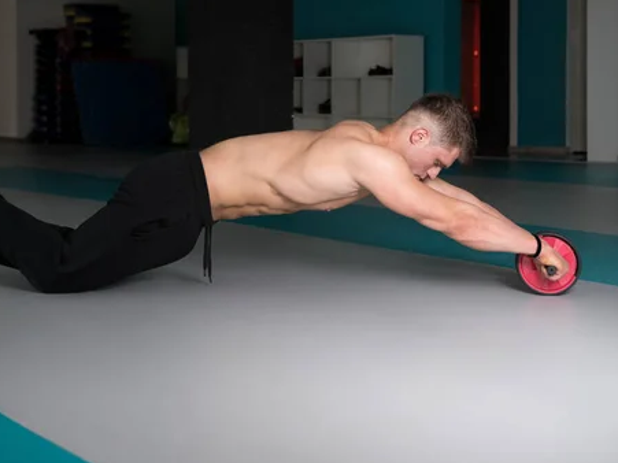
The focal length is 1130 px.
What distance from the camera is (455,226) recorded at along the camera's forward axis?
3844 mm

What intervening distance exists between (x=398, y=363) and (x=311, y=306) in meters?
0.90

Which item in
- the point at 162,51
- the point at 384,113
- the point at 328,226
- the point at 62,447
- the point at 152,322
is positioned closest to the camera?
the point at 62,447

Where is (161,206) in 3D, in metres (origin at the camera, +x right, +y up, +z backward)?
(-0.52, 0.09, -3.99)

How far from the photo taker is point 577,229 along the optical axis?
619 centimetres

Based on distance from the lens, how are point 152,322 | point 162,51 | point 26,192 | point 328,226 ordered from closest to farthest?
point 152,322 < point 328,226 < point 26,192 < point 162,51

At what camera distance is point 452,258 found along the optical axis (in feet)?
17.2

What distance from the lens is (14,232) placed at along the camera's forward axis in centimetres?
402

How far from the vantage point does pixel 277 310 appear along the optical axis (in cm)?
393

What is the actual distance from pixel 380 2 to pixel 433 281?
976 cm

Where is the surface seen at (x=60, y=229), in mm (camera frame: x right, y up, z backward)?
(-902, 8, -4097)

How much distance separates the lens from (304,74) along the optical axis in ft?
47.7

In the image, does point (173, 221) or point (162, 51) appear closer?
point (173, 221)

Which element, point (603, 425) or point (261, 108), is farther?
point (261, 108)

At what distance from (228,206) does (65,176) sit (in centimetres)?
641

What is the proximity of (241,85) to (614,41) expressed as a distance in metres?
6.12

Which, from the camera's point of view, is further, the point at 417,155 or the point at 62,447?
the point at 417,155

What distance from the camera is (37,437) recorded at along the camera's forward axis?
245 cm

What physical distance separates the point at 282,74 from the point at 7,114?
40.5 feet

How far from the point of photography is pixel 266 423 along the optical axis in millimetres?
2560

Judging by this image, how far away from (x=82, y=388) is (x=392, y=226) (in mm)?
3792

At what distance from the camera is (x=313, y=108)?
14468 mm

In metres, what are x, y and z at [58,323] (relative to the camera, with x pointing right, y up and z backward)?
(-0.81, -0.30, -3.64)
